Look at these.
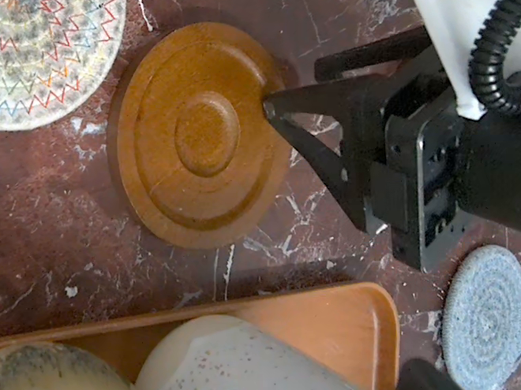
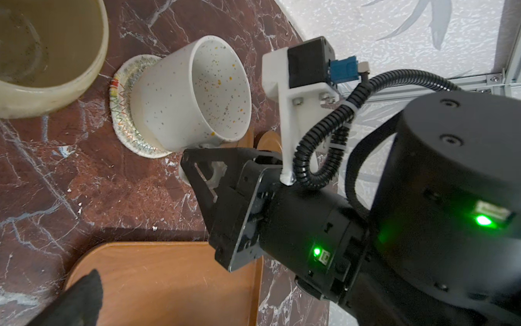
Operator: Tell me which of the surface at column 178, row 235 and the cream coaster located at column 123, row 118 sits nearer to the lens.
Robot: the cream coaster located at column 123, row 118
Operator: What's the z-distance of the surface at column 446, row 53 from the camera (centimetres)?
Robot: 68.5 centimetres
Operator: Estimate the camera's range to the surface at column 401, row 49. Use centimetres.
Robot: 68.7 centimetres
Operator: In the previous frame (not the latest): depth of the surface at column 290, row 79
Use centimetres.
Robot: 31.9 centimetres
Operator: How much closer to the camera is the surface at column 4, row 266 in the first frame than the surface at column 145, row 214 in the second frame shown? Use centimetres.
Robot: 5.6 centimetres
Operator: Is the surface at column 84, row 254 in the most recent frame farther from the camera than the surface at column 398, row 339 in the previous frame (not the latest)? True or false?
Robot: false
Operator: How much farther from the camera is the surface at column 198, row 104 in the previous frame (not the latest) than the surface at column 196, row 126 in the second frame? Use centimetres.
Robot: 6.5 centimetres
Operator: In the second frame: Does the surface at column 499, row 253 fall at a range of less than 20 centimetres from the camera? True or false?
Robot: true
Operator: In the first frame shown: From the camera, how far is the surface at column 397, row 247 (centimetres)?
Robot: 24.5 centimetres
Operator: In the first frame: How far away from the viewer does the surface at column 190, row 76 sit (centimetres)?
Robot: 26.3 centimetres
